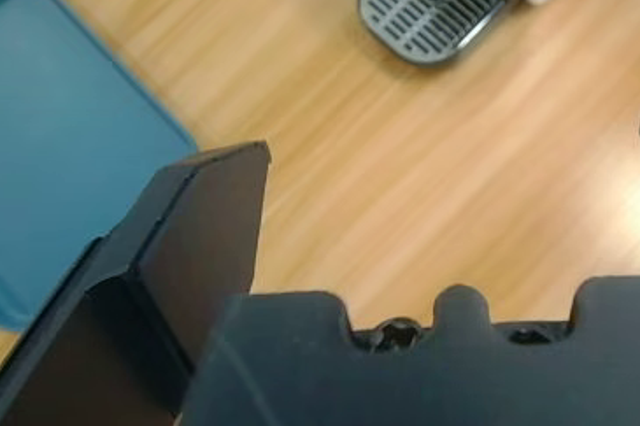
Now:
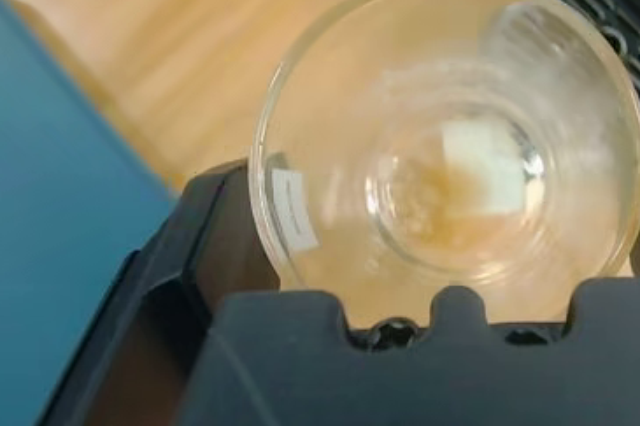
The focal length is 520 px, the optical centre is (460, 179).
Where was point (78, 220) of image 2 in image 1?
[96, 122]
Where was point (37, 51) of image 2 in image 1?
[71, 16]
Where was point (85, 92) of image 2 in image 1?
[102, 40]
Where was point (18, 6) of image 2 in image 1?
out of view
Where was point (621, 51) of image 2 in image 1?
out of view
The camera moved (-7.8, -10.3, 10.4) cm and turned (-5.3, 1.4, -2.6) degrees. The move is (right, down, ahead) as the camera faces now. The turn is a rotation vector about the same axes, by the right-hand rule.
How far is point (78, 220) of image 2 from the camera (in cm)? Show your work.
In image 1: (96, 122)
Lens distortion: small
Corrected for the turn = (96, 122) rotated by (5.3, -1.4, 2.6) degrees = (75, 54)
Shift in y = 54 - 220 = -166 px
Pixels from centre = 54 - 179 = -125 px
Depth = (focal length * move down - pixels from centre * move ahead) / shift = (520 * (-10.3) - (-125) * 10.4) / (-166) = (-5356 - (-1300)) / (-166) = -4056 / (-166) = 24.4 cm
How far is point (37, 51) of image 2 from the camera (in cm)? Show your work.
In image 1: (71, 16)
Lens distortion: small
Corrected for the turn = (71, 16) rotated by (5.3, -1.4, 2.6) degrees = (45, -61)
Shift in y = -61 - 51 = -112 px
Pixels from centre = -61 - 179 = -240 px
Depth = (focal length * move down - pixels from centre * move ahead) / shift = (520 * (-10.3) - (-240) * 10.4) / (-112) = (-5356 - (-2496)) / (-112) = -2860 / (-112) = 25.5 cm
